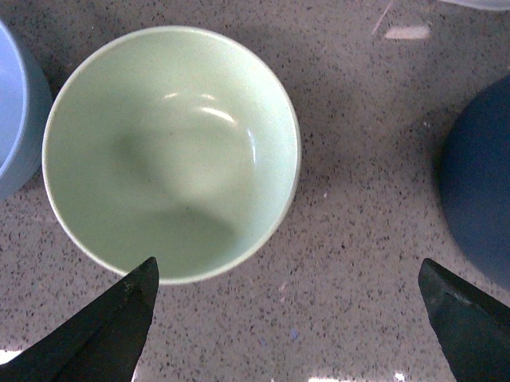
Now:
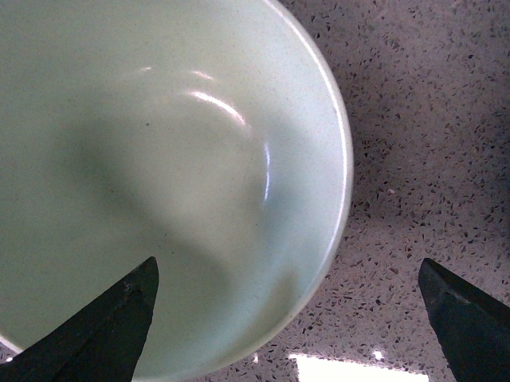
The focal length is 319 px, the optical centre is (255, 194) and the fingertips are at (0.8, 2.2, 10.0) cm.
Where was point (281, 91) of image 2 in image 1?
[257, 100]
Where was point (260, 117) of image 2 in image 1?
[246, 122]
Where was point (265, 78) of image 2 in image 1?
[247, 96]
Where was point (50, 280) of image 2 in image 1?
[115, 235]
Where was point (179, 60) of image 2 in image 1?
[191, 88]
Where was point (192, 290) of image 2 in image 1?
[209, 240]
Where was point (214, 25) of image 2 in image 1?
[213, 65]
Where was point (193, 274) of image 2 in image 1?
[208, 232]
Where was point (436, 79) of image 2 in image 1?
[366, 88]
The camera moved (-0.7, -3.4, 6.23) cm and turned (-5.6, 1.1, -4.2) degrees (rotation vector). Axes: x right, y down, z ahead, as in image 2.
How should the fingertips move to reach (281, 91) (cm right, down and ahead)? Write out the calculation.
In image 1: (257, 100)
Lens distortion: small
With the camera's turn undone = (257, 100) rotated by (5.6, -1.1, 4.2) degrees = (259, 65)
Shift in y = 65 - 91 = -26 px
Pixels from centre = 65 - 194 = -129 px
Depth = (focal length * move down - pixels from centre * move ahead) / shift = (319 * (-3.4) - (-129) * 6.23) / (-26) = (-1084.6 - (-803.67)) / (-26) = -280.93 / (-26) = 10.8 cm
Right of the camera = (x - centre x) * depth / focal length = (281 - 255) * 10.8 / 319 = 0.9 cm
Down from the camera = (y - centre y) * depth / focal length = (91 - 194) * 10.8 / 319 = -3.5 cm
Offset = (right, down, depth) - fingertips = (0.9, -3.5, 10.8) - (0.8, 2.2, 10.0) = (0.1, -5.7, 0.8) cm
Would closing now pinch that exact spot? no
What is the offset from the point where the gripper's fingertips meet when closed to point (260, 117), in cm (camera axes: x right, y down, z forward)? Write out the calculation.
In image 1: (246, 122)
Lens distortion: small
With the camera's turn undone = (246, 122) rotated by (5.6, -1.1, 4.2) degrees = (246, 88)
Shift in y = 88 - 117 = -29 px
Pixels from centre = 88 - 194 = -106 px
Depth = (focal length * move down - pixels from centre * move ahead) / shift = (319 * (-3.4) - (-106) * 6.23) / (-29) = (-1084.6 - (-660.38)) / (-29) = -424.22 / (-29) = 14.6 cm
Right of the camera = (x - centre x) * depth / focal length = (260 - 255) * 14.6 / 319 = 0.2 cm
Down from the camera = (y - centre y) * depth / focal length = (117 - 194) * 14.6 / 319 = -3.5 cm
Offset = (right, down, depth) - fingertips = (0.2, -3.5, 14.6) - (0.8, 2.2, 10.0) = (-0.6, -5.7, 4.6) cm
Would closing now pinch that exact spot? no
